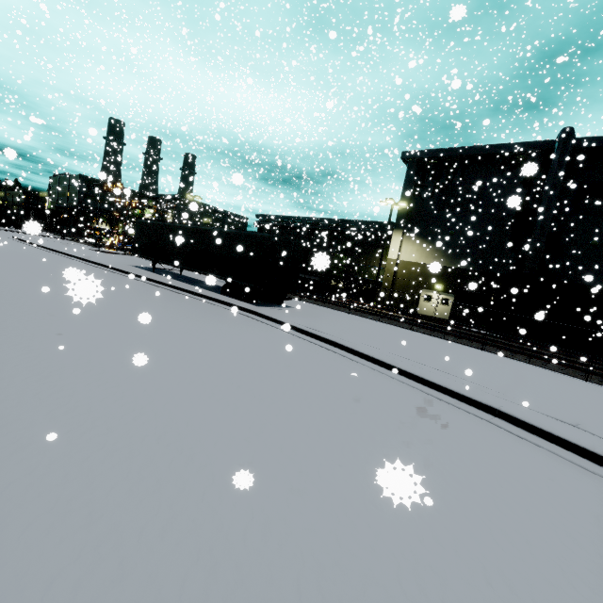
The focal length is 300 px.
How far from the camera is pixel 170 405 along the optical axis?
4820 millimetres

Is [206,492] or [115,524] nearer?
[115,524]

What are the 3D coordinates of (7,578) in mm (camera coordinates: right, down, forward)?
(-2094, 1974, 2145)

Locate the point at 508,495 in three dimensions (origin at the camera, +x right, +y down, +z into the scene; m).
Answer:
(2.85, 2.66, 4.15)

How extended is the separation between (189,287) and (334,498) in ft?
52.3

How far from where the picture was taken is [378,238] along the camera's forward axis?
141 feet

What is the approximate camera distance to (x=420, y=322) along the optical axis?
2031 cm

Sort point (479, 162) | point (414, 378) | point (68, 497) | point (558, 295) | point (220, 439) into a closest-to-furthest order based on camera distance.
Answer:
point (68, 497), point (220, 439), point (414, 378), point (558, 295), point (479, 162)

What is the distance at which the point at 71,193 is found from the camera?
254 feet

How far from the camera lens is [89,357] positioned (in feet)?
20.1

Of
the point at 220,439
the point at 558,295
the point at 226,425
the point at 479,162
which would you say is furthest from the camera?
the point at 479,162

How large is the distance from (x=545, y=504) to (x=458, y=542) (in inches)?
74.0

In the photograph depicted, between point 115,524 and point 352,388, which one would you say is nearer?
point 115,524

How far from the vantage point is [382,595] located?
2486mm

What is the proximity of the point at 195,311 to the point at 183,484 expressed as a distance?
9939mm

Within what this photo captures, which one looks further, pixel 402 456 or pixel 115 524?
pixel 402 456

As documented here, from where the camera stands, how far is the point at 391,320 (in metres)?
19.3

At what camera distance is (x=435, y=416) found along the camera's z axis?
6297 mm

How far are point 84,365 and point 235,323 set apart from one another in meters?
6.10

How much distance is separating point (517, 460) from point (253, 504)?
466cm

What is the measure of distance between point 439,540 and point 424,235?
30373 mm

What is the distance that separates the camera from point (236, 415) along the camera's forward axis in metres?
4.89

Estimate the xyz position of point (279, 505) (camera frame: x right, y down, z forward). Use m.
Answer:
(-0.24, 2.19, 3.24)
